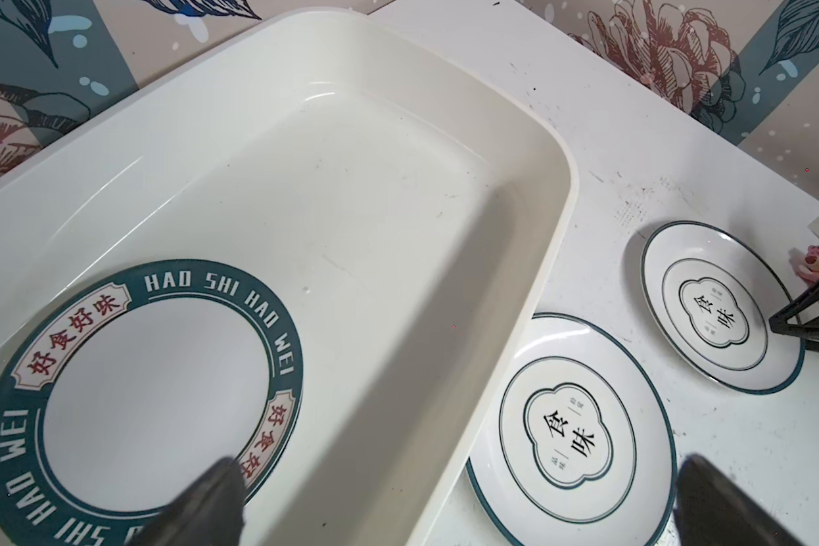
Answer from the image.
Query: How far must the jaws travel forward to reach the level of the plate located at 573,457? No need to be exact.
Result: 18 centimeters
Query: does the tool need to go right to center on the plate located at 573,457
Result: yes
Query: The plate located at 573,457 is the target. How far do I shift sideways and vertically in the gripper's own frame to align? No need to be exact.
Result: right: 9 centimeters, then down: 23 centimeters
